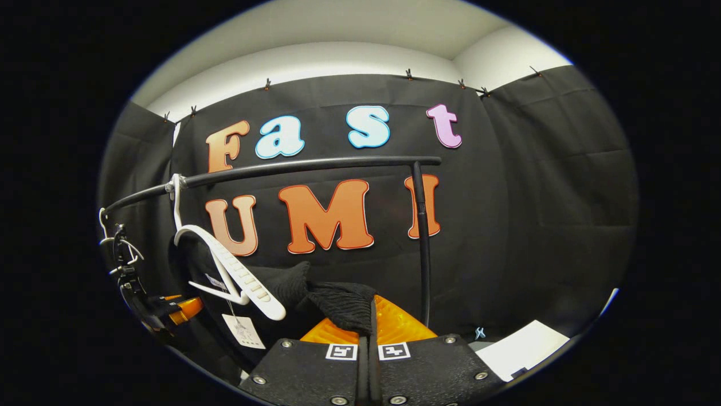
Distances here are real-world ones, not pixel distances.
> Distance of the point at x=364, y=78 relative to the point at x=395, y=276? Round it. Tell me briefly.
The distance is about 121 cm.
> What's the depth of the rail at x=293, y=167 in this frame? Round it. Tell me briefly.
25 cm from the camera.
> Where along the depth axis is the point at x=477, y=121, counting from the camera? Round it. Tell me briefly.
Looks like 89 cm.
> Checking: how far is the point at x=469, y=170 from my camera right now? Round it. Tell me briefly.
85 cm from the camera.
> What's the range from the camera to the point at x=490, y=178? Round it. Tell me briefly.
It's roughly 87 cm from the lens.
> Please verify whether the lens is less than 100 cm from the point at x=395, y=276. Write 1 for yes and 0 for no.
1
